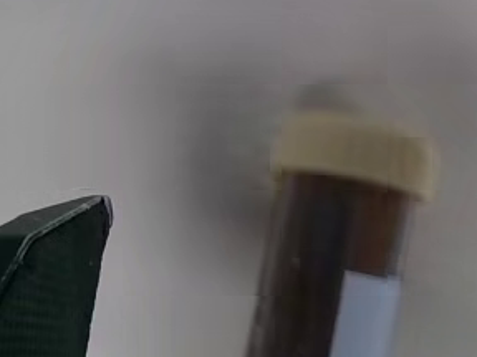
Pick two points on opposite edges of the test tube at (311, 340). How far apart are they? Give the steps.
Real size ≈ 2.8 cm
Endpoints: (252, 331), (388, 352)
Size in pixels = √((388 − 252)² + (352 − 331)²) = 138 px
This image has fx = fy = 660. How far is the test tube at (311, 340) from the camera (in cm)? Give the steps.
Depth = focal length × real size / size in pixels = 660 × 2.8 / 138 = 13.4 cm
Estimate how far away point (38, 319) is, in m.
0.073
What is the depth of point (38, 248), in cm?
7.5
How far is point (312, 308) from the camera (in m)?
0.131
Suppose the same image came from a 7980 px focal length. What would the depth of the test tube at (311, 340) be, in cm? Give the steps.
Depth = focal length × real size / size in pixels = 7980 × 2.8 / 138 = 161.9 cm
